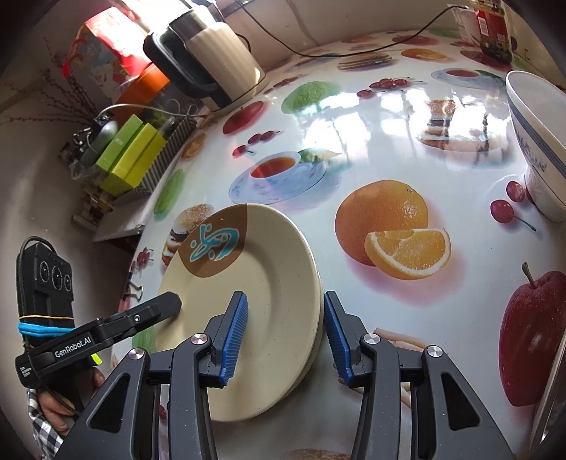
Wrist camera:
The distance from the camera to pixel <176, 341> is 14.2 centimetres.
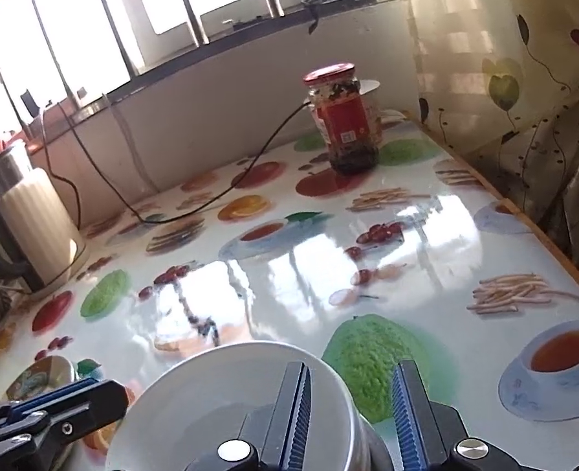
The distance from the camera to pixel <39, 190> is 54.3 centimetres.
